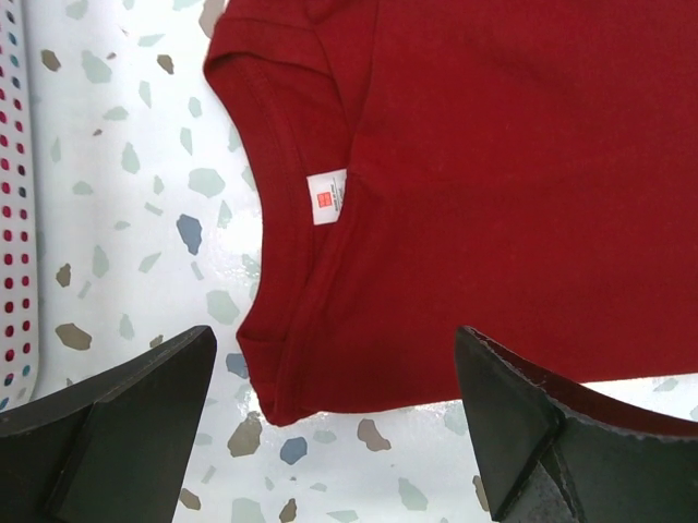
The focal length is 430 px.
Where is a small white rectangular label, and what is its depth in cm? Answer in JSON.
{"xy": [325, 185], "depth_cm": 21.4}
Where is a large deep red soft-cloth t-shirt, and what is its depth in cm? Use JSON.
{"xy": [513, 138], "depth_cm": 20.5}
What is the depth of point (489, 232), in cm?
20.5
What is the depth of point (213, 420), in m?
0.219
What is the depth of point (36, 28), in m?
0.229
